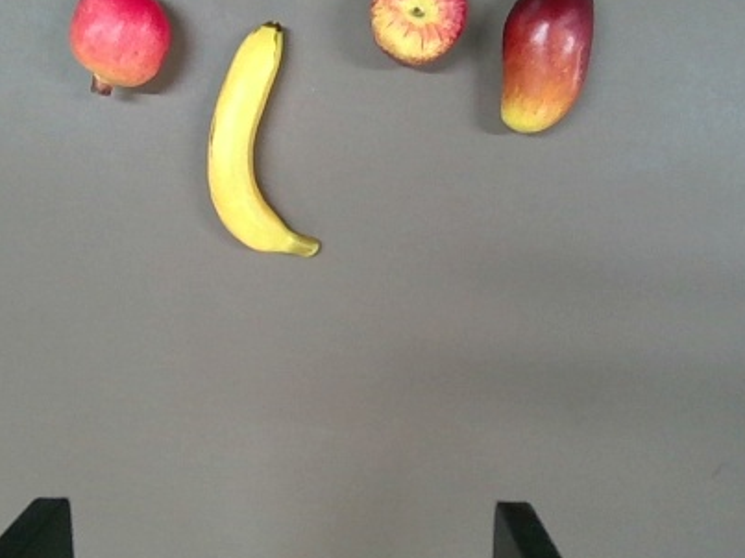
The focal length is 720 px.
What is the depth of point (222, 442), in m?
0.658
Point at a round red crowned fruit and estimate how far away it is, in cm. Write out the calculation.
Position in the image: (121, 32)
Opposite edges: (70, 45), (171, 22)
Span in pixels = sqrt((171 - 70)^2 + (45 - 22)^2) = 104 px
True span ≈ 7.8 cm
Depth = focal length * true span / span in pixels = 720 * 7.8 / 104 = 54.0 cm
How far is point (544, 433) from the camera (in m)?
0.640
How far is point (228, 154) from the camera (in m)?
0.574
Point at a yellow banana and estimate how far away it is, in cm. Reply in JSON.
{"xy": [237, 150], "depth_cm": 57.5}
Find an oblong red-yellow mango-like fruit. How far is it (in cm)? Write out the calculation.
Position in the image: (546, 52)
Opposite edges: (501, 51), (590, 51)
Span in pixels = 590 - 501 = 89 px
True span ≈ 6.5 cm
Depth = focal length * true span / span in pixels = 720 * 6.5 / 89 = 52.6 cm
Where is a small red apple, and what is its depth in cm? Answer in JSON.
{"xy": [416, 13], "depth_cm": 52.4}
